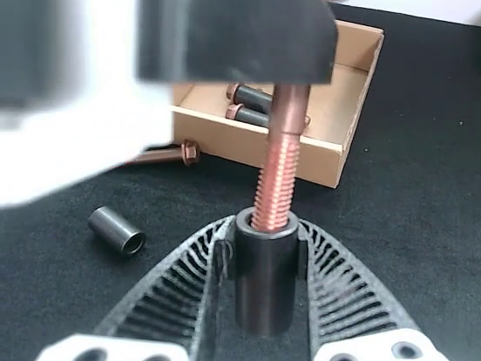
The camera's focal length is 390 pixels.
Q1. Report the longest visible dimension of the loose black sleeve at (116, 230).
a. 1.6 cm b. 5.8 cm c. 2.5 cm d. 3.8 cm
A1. d

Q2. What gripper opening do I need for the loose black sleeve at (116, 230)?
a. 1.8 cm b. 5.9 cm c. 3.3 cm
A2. a

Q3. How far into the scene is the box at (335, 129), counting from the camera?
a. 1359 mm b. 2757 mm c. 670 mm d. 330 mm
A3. d

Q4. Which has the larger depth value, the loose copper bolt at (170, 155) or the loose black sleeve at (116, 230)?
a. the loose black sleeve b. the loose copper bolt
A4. b

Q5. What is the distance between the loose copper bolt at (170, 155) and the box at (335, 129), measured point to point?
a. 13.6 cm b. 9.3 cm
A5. a

